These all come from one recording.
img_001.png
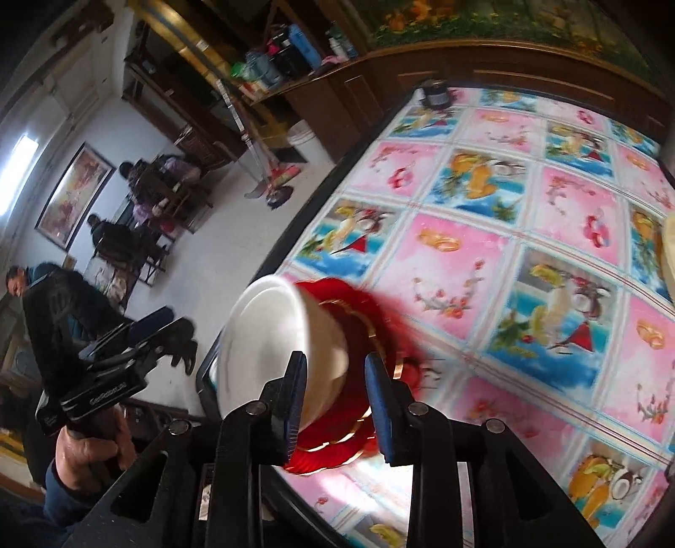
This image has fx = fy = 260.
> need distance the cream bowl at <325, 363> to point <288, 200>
approximately 1.89 meters
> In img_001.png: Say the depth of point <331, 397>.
approximately 0.19 meters
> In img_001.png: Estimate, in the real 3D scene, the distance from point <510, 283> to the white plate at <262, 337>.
approximately 0.25 meters
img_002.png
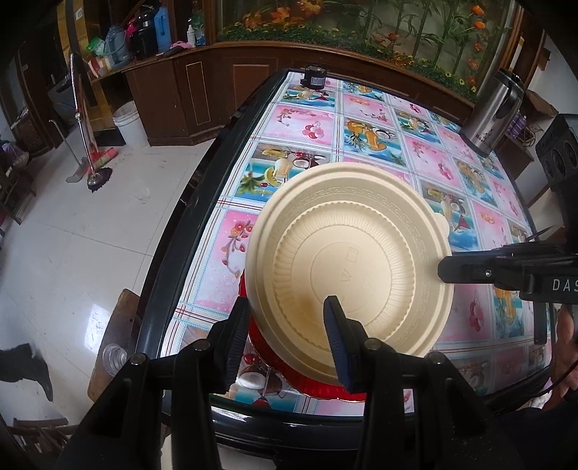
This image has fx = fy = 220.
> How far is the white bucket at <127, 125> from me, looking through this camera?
approximately 1.17 meters
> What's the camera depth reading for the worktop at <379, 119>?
approximately 0.42 meters
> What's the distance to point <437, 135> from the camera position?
approximately 0.44 meters
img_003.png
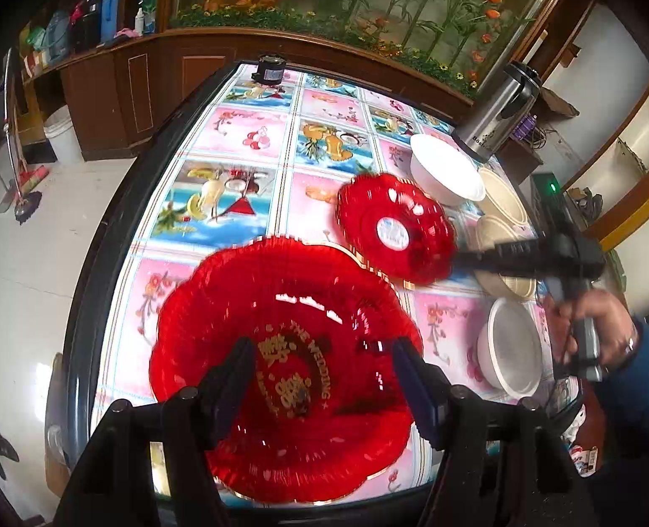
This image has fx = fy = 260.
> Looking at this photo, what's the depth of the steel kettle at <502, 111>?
approximately 0.42 meters
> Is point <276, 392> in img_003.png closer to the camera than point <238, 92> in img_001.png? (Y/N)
Y
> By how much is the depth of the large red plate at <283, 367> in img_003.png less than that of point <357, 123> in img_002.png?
0.20 meters
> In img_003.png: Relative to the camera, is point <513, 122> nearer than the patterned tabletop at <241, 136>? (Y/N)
N
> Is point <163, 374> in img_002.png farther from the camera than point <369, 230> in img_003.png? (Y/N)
N
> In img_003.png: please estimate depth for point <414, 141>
approximately 0.36 meters
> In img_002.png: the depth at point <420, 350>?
approximately 0.12 meters
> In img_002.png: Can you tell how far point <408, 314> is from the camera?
approximately 0.14 meters
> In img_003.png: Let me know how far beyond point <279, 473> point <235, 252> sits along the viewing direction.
approximately 0.07 meters
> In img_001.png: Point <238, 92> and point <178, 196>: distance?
approximately 1.41 meters
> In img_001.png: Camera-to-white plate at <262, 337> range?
approximately 0.24 meters
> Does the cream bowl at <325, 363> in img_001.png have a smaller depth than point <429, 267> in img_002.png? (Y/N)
N
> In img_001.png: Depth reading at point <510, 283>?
approximately 0.21 meters
